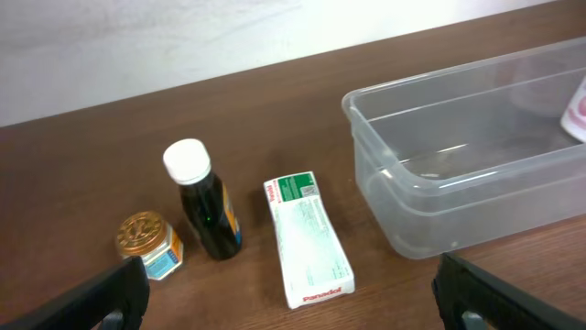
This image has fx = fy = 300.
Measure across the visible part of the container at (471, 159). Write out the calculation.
Physical span ≈ 15.6 cm
Opposite edges: (461, 66), (500, 236)
Apparent span = √((500 - 461)² + (236 - 66)²) = 174 px
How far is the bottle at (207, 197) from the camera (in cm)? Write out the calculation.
Physical span ≈ 3.5 cm
Opposite edges: (183, 208), (225, 190)
Apparent span = √((225 - 183)² + (208 - 190)²) = 46 px
Distance = focal length · physical span / apparent span = 300 · 3.5 / 46 = 22.8 cm
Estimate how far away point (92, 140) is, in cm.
46.6
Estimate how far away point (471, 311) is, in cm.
7.9
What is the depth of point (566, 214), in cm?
25.1
